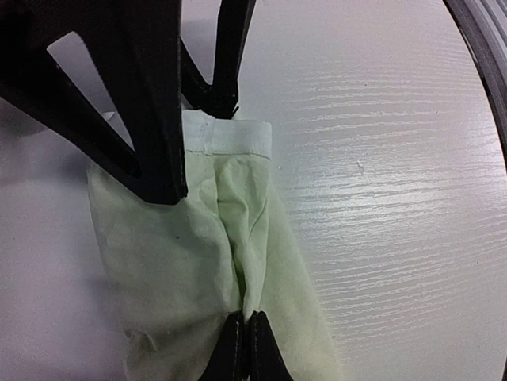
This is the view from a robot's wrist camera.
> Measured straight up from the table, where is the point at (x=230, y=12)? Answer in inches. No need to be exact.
2 in.
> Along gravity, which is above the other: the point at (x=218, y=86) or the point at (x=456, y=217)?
The point at (x=218, y=86).
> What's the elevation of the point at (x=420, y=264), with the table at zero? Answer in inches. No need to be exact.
0 in.
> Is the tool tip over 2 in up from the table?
Nope.
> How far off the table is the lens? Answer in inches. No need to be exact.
5 in.
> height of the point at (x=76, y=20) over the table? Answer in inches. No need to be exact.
4 in.
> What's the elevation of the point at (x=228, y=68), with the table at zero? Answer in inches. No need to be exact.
1 in.
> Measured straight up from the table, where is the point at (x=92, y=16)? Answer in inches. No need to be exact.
4 in.
